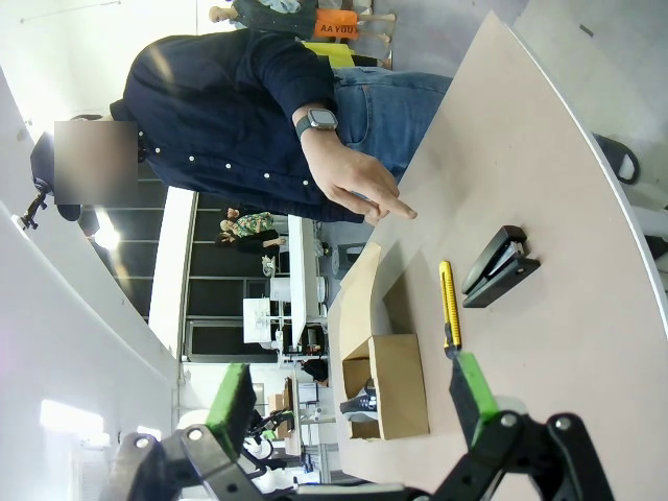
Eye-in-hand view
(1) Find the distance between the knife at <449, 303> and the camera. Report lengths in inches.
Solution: It's 20.7 in away.
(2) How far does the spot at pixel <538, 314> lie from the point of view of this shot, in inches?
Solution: It's about 14.0 in away.
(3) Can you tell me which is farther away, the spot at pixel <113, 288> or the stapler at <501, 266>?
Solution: The spot at pixel <113, 288> is further.
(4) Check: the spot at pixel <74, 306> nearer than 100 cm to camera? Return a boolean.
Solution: False
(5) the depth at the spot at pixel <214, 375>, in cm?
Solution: Depth: 587.4 cm.
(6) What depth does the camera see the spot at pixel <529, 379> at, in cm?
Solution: It's about 36.1 cm away.
